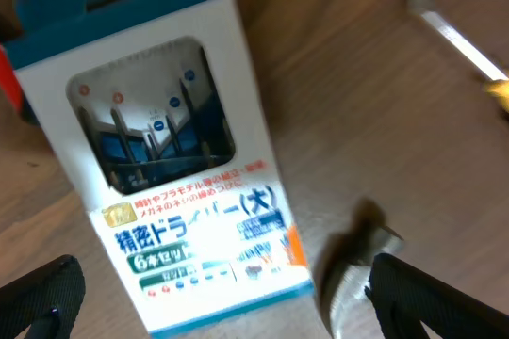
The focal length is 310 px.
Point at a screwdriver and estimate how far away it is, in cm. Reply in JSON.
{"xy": [504, 86], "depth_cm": 12.5}
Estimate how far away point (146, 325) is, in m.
0.133
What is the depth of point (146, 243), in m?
0.120
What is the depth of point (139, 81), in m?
0.117
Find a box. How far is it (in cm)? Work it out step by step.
Position in the image: (134, 71)
Edges: (74, 186), (266, 132)
Size in pixels = sqrt((266 - 74)^2 + (186 - 132)^2) = 199 px
Actual size ≈ 7.3 cm
Distance from the camera = focal length * actual size / size in pixels = 310 * 7.3 / 199 = 11.4 cm
